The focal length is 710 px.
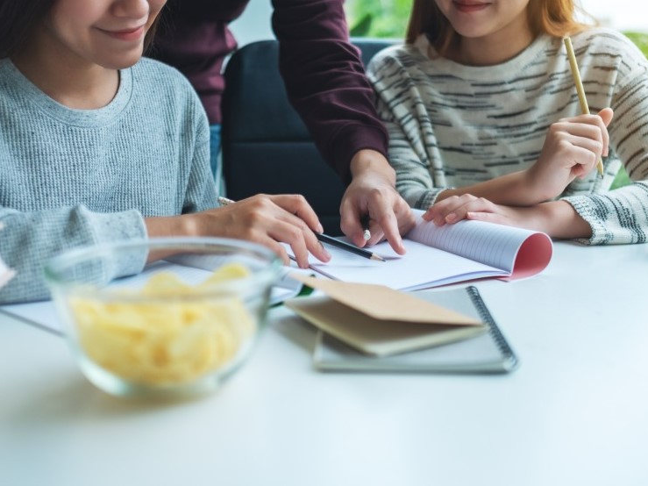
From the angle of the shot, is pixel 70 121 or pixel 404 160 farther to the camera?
pixel 404 160

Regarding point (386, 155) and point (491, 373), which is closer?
point (491, 373)

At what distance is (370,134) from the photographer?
1.32 m

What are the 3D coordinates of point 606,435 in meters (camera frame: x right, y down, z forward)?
(0.19, 0.13, 0.47)

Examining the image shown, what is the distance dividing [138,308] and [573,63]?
3.10ft

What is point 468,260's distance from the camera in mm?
887

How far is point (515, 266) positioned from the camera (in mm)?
887

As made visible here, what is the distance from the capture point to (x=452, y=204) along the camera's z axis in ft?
3.34

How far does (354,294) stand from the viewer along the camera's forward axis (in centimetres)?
63

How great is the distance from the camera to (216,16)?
1.55m

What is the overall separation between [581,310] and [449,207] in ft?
1.08

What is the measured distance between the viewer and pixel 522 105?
1418 millimetres

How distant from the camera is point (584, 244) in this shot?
3.40 ft

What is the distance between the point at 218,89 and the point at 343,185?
41cm

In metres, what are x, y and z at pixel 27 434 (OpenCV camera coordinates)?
(-0.19, 0.12, 0.47)

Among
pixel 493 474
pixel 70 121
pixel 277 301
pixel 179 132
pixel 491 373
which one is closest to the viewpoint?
pixel 493 474

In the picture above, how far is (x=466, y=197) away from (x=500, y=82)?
50 cm

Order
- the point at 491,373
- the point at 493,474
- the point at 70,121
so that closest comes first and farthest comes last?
the point at 493,474 < the point at 491,373 < the point at 70,121

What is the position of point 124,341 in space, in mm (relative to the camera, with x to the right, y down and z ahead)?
(-124, 61, 447)

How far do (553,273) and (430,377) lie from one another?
1.26 feet

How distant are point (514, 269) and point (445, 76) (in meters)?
0.72

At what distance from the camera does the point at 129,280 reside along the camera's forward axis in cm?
77

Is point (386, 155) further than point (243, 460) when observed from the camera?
Yes
